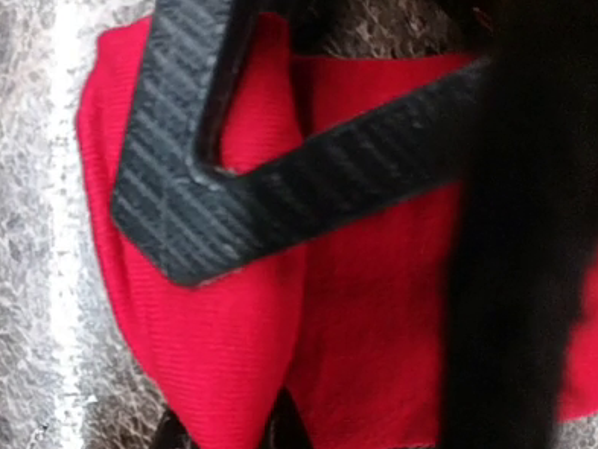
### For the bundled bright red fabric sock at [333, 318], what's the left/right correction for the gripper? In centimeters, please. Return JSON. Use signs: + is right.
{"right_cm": 1.9}

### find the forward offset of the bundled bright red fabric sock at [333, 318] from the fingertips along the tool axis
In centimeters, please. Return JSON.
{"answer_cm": 2.0}

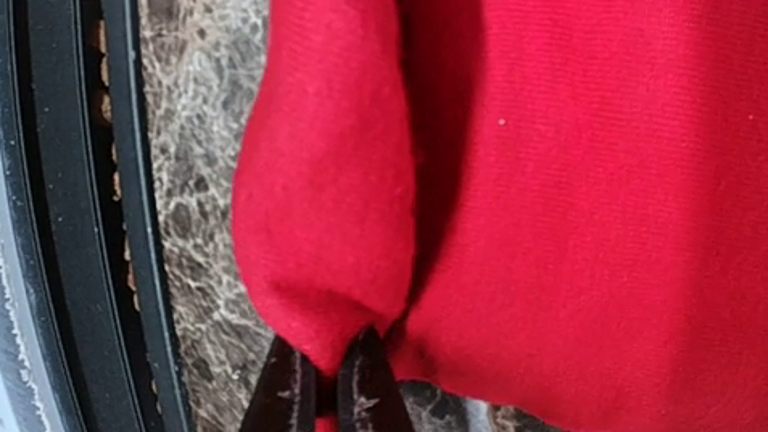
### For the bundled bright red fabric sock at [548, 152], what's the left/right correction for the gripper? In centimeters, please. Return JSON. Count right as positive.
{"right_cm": 2.9}

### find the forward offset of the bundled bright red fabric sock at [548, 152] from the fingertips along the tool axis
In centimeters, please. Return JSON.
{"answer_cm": 0.9}

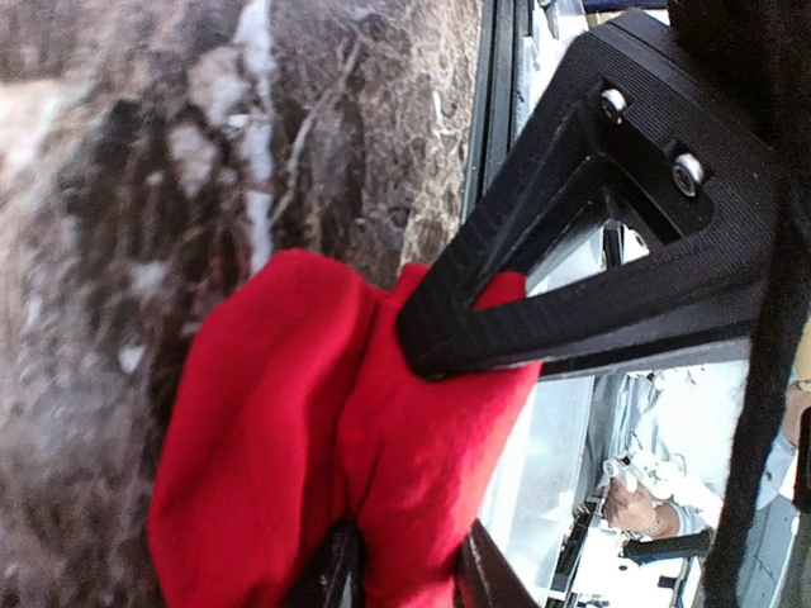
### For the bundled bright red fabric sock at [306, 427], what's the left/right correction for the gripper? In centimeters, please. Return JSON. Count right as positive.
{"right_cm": -1.7}

